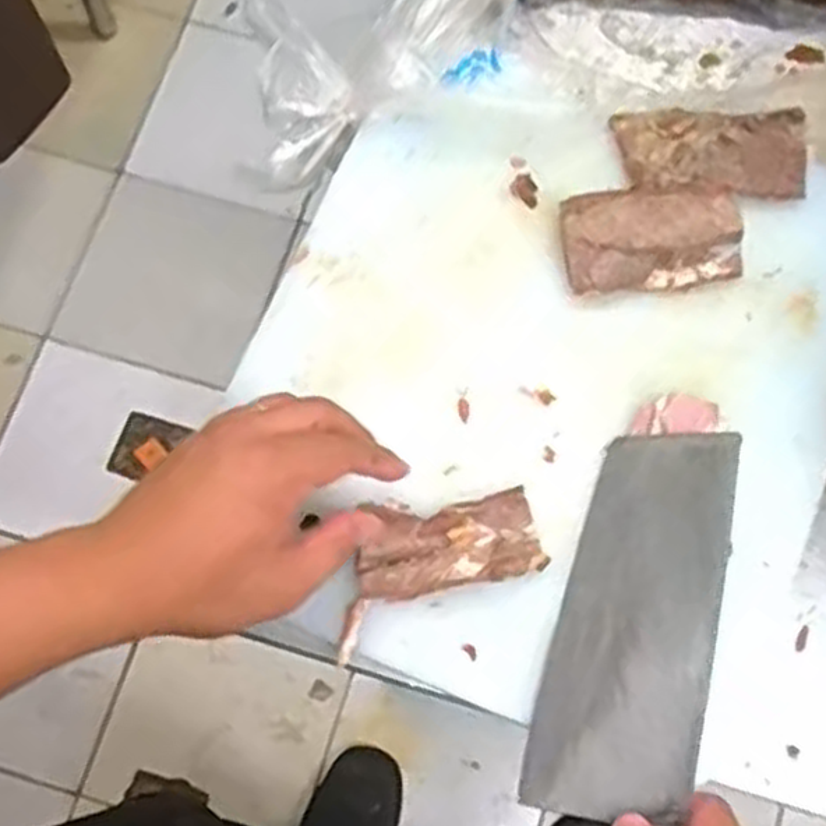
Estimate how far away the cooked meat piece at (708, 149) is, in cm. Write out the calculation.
Endpoints: (619, 155), (807, 155)
Physical size ≈ 11.7 cm
Size in pixels = 807 - 619 = 188 px
Focal length ≈ 1020 px
Depth = focal length · physical size / size in pixels = 1020 · 11.7 / 188 = 63.5 cm
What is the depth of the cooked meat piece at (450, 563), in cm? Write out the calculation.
Endpoints: (338, 654), (546, 552)
Physical size ≈ 12.9 cm
Size in pixels = √((546 - 338)² + (654 - 552)²) = 232 px
Depth = focal length · physical size / size in pixels = 1020 · 12.9 / 232 = 56.7 cm
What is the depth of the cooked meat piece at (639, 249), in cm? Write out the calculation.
Endpoints: (561, 246), (743, 234)
Physical size ≈ 11.0 cm
Size in pixels = √((743 - 561)² + (246 - 234)²) = 182 px
Depth = focal length · physical size / size in pixels = 1020 · 11.0 / 182 = 61.6 cm
